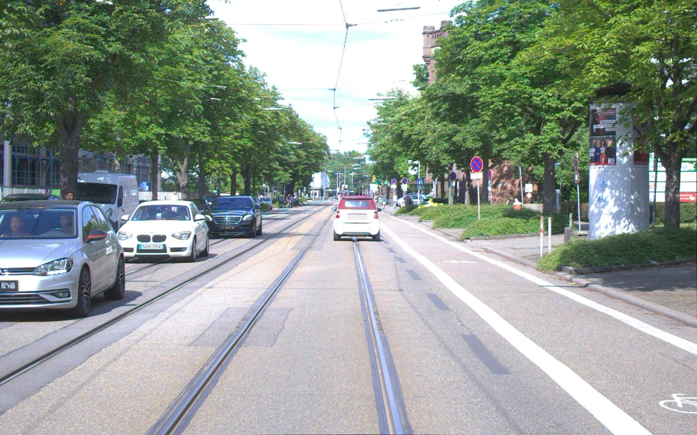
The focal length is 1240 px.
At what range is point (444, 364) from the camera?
11205 millimetres

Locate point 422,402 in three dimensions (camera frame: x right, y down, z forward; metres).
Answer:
(0.56, 1.39, 9.14)

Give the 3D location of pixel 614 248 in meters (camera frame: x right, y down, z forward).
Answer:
(5.66, 0.74, 26.24)

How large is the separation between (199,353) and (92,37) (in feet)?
85.0

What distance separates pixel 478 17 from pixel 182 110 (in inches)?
671

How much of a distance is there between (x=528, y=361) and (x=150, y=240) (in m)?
17.3

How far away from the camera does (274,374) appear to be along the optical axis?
1043 cm

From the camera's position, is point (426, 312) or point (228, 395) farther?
point (426, 312)

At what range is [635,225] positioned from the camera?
3167cm

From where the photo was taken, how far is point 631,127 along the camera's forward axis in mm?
31643

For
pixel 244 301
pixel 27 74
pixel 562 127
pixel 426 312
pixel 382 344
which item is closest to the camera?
pixel 382 344

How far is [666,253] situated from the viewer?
90.3ft

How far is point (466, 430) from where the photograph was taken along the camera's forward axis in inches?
319

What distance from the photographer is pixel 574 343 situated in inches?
520

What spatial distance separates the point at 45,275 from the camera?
581 inches

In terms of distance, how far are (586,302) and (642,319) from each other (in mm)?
2414

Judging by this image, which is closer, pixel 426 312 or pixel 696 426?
pixel 696 426

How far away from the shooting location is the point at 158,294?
18710mm

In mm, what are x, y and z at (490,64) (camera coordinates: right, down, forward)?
(5452, -5580, 47054)

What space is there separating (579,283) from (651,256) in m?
4.82

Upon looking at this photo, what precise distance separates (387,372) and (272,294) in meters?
8.21

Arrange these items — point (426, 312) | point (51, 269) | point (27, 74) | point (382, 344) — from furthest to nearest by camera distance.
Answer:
point (27, 74) > point (426, 312) > point (51, 269) > point (382, 344)

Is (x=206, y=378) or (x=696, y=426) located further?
(x=206, y=378)
